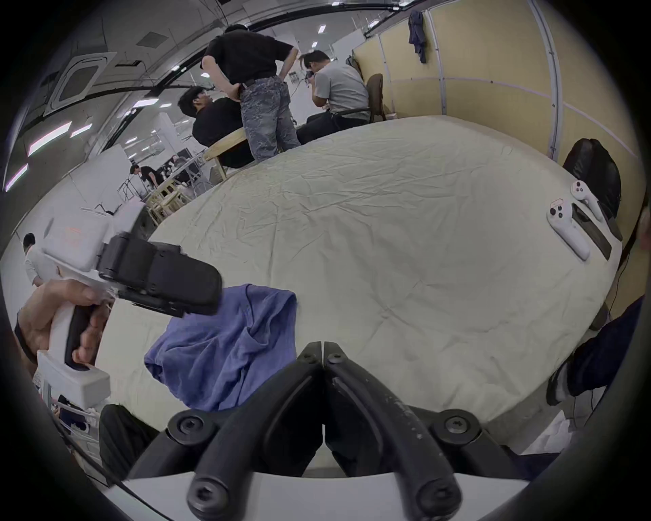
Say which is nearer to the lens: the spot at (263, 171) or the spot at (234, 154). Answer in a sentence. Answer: The nearer one is the spot at (263, 171).
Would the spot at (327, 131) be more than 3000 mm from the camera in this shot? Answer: nope
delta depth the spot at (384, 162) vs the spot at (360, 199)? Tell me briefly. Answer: About 85 mm further away.
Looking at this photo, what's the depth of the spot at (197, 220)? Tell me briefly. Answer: About 661 mm from the camera.
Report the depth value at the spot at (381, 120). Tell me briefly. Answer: About 1196 mm.
